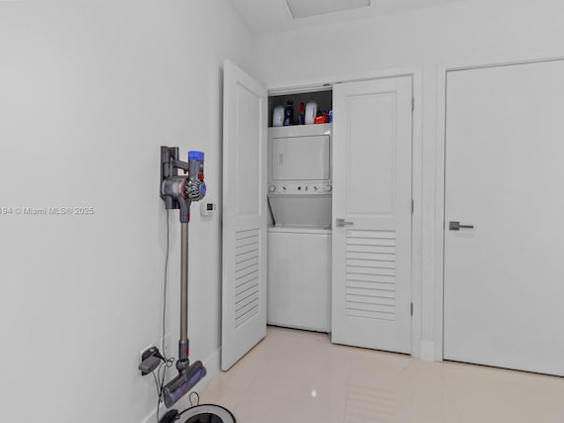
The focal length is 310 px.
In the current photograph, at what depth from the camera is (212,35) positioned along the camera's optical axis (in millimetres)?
2024

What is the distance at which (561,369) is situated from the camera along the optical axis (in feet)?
6.59

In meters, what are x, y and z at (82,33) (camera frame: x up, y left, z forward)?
(0.65, 0.73, 1.15)

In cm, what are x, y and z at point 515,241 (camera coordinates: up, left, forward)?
(-20, -157, 209)

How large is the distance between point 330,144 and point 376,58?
728 mm

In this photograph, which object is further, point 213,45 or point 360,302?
point 360,302

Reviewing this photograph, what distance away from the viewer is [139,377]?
4.68 feet

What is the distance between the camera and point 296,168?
2.79 m

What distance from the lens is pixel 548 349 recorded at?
2.03 meters

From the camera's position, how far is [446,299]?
7.32 ft

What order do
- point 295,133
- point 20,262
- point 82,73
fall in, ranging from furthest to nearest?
1. point 295,133
2. point 82,73
3. point 20,262

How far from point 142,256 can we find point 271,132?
5.83 ft

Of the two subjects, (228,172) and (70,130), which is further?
(228,172)

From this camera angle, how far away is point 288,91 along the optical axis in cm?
262

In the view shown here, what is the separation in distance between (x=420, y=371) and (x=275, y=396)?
39.7 inches

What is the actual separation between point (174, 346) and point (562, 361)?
2419 mm

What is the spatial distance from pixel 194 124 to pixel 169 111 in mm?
239

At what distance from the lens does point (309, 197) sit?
2792 millimetres

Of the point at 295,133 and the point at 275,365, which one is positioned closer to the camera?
the point at 275,365

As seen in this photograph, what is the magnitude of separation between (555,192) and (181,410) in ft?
8.57

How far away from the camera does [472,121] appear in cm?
215

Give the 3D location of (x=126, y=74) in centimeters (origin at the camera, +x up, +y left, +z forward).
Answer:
(59, 67, 134)

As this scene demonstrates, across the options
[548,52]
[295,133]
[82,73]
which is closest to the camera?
[82,73]
